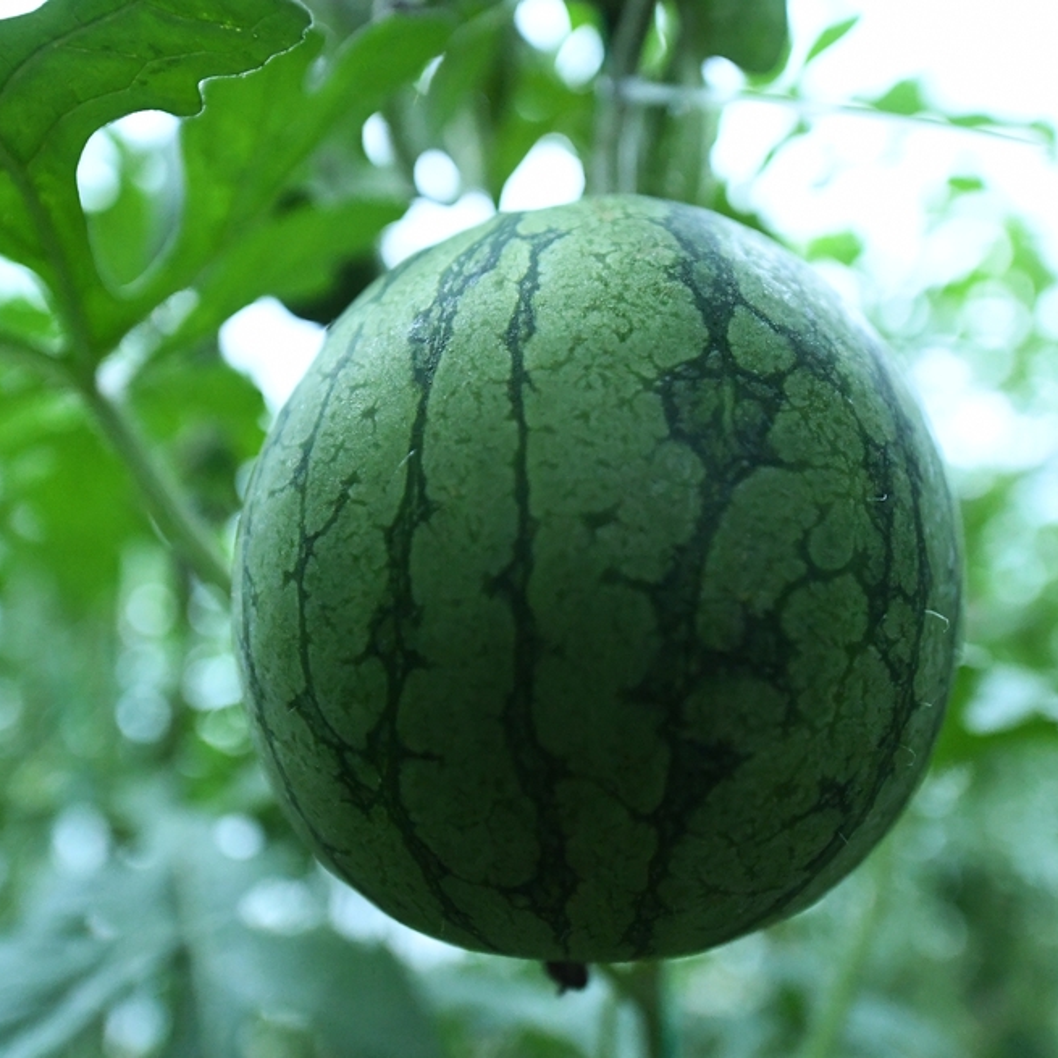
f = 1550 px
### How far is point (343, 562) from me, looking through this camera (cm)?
30.2

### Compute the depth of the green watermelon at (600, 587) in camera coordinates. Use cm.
28.7

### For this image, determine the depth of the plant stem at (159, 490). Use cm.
43.0

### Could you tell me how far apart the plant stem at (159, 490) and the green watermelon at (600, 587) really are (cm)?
19.0

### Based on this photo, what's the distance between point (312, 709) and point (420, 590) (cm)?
3.7

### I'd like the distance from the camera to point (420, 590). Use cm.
29.4

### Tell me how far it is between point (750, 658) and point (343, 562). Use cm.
8.1

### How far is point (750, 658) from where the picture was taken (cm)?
29.1

